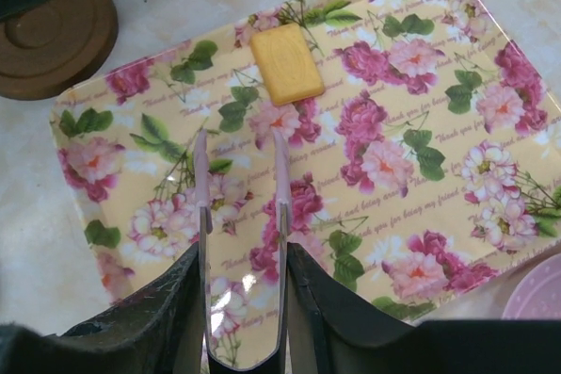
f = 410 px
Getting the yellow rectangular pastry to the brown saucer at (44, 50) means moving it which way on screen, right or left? left
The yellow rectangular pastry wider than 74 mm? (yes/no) no
